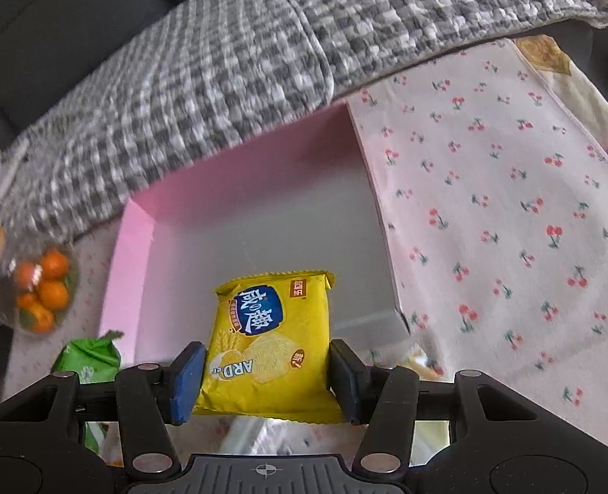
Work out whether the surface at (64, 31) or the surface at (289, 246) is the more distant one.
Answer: surface at (64, 31)
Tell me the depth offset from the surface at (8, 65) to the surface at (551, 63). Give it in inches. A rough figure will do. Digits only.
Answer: -16
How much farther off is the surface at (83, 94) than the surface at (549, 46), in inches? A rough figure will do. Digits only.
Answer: 15
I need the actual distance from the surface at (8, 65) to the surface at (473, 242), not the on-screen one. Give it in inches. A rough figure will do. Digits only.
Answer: 43
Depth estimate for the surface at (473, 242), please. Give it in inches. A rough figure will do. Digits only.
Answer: 10
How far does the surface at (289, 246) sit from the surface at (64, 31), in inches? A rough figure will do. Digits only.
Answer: 32
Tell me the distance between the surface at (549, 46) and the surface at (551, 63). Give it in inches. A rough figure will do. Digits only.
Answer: 1
